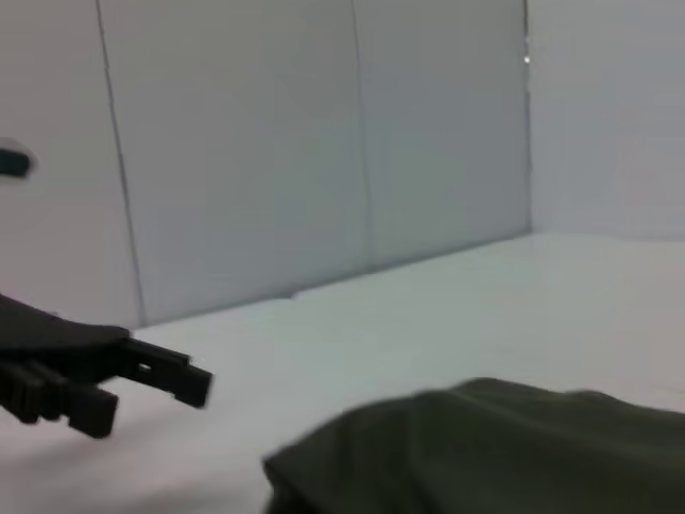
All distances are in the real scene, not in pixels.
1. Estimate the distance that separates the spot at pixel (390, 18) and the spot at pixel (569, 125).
roughly 15.6 inches
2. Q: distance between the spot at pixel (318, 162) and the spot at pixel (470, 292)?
roughly 12.4 inches
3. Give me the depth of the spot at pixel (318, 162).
roughly 39.8 inches
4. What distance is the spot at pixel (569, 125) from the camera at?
roughly 47.5 inches
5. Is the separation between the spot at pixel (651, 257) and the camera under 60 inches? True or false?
true
